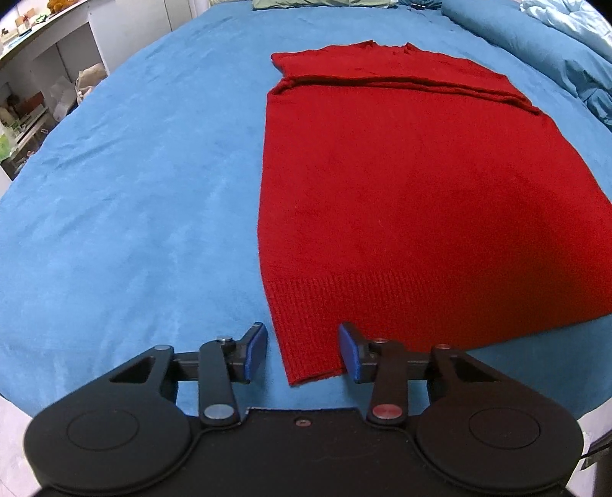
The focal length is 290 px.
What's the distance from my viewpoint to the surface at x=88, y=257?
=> 186 mm.
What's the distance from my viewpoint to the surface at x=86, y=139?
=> 303 mm.
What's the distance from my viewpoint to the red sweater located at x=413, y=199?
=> 197 mm.
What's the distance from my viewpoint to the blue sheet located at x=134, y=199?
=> 218 mm.
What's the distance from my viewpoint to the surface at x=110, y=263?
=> 182 mm.
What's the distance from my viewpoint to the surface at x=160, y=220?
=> 201 mm.
